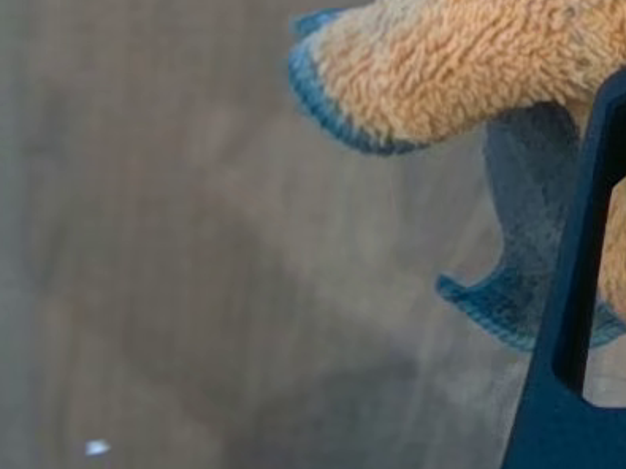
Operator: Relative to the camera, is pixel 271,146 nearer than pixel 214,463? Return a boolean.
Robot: true
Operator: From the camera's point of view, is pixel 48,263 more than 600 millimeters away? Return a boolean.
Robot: false
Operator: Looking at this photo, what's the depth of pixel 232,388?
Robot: 497 millimeters
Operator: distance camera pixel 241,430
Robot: 506 millimeters
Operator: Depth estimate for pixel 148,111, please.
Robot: 448 millimeters
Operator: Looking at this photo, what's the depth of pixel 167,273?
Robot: 479 millimeters
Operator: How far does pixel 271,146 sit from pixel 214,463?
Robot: 166 millimeters
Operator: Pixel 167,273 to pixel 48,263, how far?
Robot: 53 millimeters
